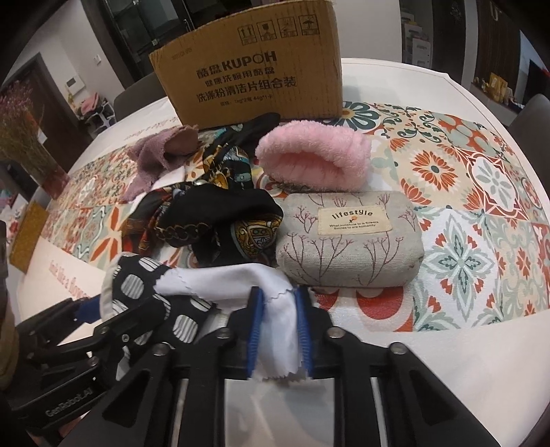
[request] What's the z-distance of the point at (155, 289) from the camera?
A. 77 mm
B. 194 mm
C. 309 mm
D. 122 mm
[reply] D.
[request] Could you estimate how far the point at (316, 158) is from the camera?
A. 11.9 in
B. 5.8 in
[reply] B.
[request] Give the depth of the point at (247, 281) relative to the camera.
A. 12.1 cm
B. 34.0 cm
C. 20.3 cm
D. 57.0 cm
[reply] A.
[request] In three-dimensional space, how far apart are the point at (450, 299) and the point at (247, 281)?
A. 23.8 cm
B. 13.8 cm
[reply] B.
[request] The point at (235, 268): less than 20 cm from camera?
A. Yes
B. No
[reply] A.
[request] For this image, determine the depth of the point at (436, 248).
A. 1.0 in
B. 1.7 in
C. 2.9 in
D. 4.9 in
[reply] D.
